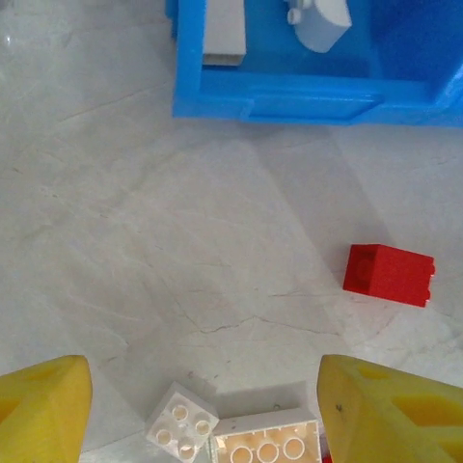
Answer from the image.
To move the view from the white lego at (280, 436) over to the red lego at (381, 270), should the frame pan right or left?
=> right
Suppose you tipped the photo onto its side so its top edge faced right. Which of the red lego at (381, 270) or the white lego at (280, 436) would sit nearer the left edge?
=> the white lego
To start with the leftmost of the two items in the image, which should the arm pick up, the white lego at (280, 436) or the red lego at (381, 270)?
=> the white lego
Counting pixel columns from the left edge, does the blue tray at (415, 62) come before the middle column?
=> no
